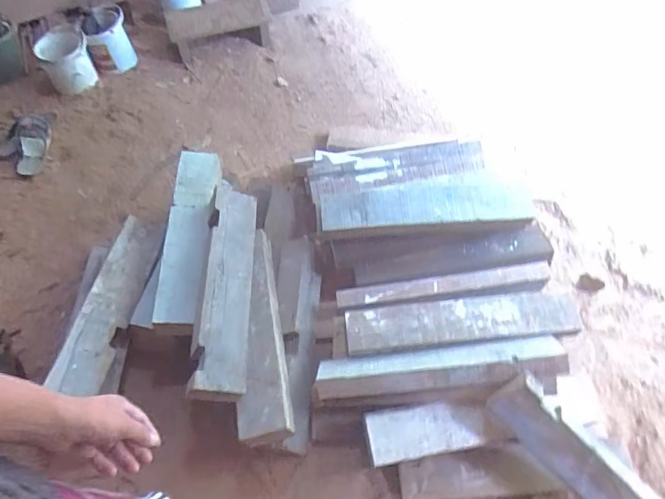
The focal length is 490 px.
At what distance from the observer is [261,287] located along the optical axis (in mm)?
1228

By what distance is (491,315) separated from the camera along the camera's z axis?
45.51 inches

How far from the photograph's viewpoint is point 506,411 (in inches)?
41.37

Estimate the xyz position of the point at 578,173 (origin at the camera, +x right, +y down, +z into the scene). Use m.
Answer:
(0.866, -0.268, 1.735)

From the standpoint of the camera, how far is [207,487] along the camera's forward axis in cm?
116.9

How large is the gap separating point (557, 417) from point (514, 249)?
0.485 meters

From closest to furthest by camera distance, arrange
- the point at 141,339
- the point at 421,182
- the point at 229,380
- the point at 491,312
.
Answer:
the point at 229,380 → the point at 491,312 → the point at 141,339 → the point at 421,182

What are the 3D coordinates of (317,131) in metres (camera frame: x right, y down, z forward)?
(-0.054, -0.434, 1.810)

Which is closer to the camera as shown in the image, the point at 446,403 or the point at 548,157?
the point at 446,403

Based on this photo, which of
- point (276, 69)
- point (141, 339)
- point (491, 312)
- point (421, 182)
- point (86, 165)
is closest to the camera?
point (491, 312)

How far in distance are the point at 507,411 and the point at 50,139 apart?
1592 mm

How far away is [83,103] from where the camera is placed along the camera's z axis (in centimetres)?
176.3

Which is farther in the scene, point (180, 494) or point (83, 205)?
point (83, 205)

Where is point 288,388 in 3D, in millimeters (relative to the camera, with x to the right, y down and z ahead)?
(-104, 324, 1149)

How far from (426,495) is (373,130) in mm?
1154

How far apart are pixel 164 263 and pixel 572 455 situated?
0.991 meters

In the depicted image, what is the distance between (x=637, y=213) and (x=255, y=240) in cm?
121.7

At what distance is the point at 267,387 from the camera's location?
41.96 inches

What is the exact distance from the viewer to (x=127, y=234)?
130.9cm

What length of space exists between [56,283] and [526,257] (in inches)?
52.37

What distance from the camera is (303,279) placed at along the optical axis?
4.355ft

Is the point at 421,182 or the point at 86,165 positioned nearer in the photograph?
the point at 421,182

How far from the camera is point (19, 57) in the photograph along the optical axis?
1747 mm
